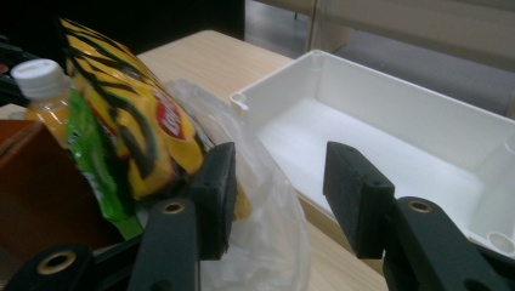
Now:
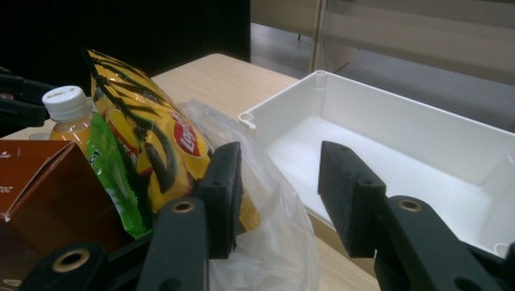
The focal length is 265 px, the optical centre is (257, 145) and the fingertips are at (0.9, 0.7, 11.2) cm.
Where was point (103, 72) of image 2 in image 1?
[77, 44]
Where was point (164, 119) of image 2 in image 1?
[144, 98]
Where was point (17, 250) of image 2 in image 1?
out of view
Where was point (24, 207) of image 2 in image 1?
out of view
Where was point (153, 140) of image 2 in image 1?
[129, 121]
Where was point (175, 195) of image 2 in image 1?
[157, 182]
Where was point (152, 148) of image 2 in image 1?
[127, 131]
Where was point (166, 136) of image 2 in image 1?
[145, 117]
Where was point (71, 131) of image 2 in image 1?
[47, 109]
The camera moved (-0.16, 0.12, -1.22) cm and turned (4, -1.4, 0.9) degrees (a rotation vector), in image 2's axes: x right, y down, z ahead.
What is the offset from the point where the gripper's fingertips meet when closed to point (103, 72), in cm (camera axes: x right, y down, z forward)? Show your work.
Match in image 1: (77, 44)
Lens distortion: small
Without the rotation = (77, 44) rotated by (-4, 1.4, -0.9) degrees = (89, 69)
Disparity in x = 89 - 103 = -14 px
Pixels from centre = 89 - 257 = -168 px
Depth = (focal length * move right - pixels from centre * move ahead) / disparity = (265 * (-0.16) - (-168) * (-1.22)) / (-14) = (-42.4 - 204.96) / (-14) = -247.36 / (-14) = 17.7 cm
Right of the camera ≈ -10.4 cm
Down from the camera ≈ -5.0 cm
From the fingertips = (right, down, depth) - fingertips = (-10.4, -5.0, 17.7) - (0.9, 0.7, 11.2) = (-11.3, -5.7, 6.5) cm
If I closed now, would that point be between the fingertips? no
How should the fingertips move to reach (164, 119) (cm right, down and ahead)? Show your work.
Match in image 1: (144, 98)
Lens distortion: small
Without the rotation = (144, 98) rotated by (-4, 1.4, -0.9) degrees = (152, 119)
Disparity in x = 152 - 164 = -12 px
Pixels from centre = 152 - 257 = -105 px
Depth = (focal length * move right - pixels from centre * move ahead) / disparity = (265 * (-0.16) - (-105) * (-1.22)) / (-12) = (-42.4 - 128.1) / (-12) = -170.5 / (-12) = 14.2 cm
Right of the camera = (x - centre x) * depth / focal length = (164 - 257) * 14.2 / 265 = -5.0 cm
Down from the camera = (y - centre y) * depth / focal length = (119 - 145) * 14.2 / 265 = -1.4 cm
From the fingertips = (right, down, depth) - fingertips = (-5.0, -1.4, 14.2) - (0.9, 0.7, 11.2) = (-5.9, -2.1, 3.0) cm
If I closed now, would that point be between the fingertips? no
